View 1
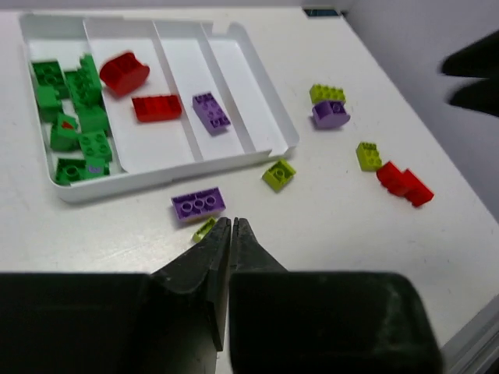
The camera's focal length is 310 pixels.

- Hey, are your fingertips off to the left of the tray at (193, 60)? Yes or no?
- No
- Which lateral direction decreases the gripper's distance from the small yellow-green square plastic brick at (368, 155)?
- Right
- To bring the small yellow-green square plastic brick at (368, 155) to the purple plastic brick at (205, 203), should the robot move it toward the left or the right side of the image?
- Left
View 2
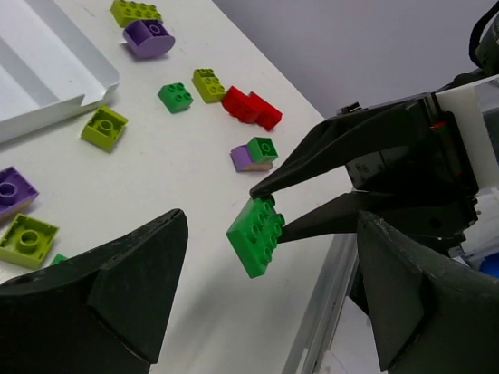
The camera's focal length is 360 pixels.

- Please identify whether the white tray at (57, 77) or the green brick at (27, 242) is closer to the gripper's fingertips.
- The green brick
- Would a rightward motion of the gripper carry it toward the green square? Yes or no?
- No
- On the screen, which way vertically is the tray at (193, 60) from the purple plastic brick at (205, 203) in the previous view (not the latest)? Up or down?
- Up
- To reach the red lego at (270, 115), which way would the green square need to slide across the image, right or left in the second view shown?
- Right
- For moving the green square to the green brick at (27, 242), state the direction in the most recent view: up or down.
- Down
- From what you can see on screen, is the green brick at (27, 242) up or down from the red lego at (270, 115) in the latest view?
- Down
